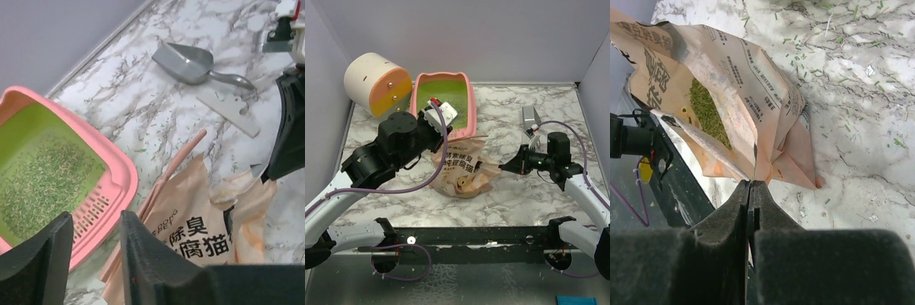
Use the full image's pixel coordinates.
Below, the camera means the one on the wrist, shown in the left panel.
How much lateral travel brings the tool tip in line with the litter box at (118,163)? A rough figure will do. Don't use digits.
=> Twenty-four millimetres to the right.
How far must I push the gripper forward so the fingertips line up with the litter box at (118,163)? A rough figure will do. Don't use digits.
=> Two hundred fifty millimetres.
